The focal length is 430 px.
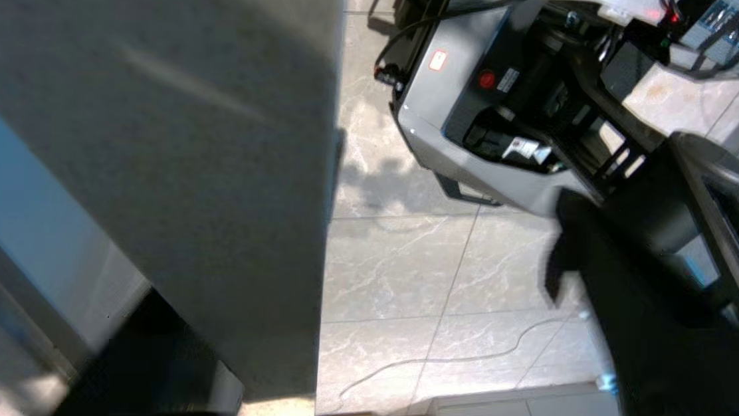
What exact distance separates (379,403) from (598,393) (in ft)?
4.019

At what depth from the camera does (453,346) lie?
6.240 ft

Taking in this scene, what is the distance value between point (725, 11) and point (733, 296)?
466mm

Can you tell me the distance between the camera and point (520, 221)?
52.24 inches

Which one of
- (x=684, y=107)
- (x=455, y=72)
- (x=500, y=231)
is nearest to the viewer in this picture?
(x=455, y=72)

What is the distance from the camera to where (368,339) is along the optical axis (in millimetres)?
1814

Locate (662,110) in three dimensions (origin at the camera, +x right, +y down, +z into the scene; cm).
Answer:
(74.3, -24.7, 107.7)

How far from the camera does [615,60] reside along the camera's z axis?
0.849 meters

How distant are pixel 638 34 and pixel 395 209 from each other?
703 millimetres

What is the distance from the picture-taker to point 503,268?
4.926 ft

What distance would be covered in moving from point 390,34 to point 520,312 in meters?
1.311

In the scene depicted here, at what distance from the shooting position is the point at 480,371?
2122 millimetres

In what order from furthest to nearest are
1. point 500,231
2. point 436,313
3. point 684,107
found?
point 436,313 → point 500,231 → point 684,107

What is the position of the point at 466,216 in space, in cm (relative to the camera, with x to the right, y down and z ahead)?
(29.2, 2.6, 128.8)

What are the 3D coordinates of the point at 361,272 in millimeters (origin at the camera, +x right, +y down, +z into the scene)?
(-28, 219, 1454)

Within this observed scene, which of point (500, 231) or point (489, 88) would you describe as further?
point (500, 231)

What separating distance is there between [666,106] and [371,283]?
3.313 ft

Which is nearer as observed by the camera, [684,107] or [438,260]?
[684,107]

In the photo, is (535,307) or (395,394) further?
(395,394)

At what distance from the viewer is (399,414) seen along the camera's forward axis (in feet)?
8.103

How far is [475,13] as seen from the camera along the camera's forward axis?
62.0cm

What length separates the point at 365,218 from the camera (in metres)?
1.260

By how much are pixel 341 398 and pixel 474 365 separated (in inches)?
29.20
